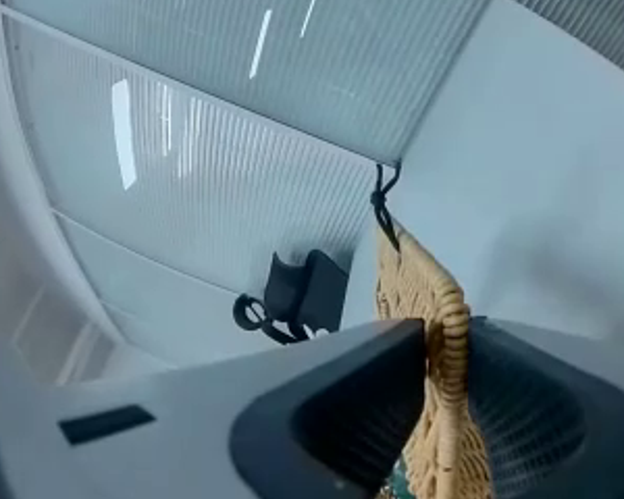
Between the surface at (x=419, y=73) and the surface at (x=498, y=134), the lens is nearest to the surface at (x=498, y=134).
Seen from the camera, the surface at (x=531, y=28) lies at a depth of 285 millimeters.
From the viewpoint of this photo, the surface at (x=610, y=213) is 147 millimeters away.
The segment joining the surface at (x=531, y=28) and the surface at (x=610, y=213) has a length of 334 millimeters.
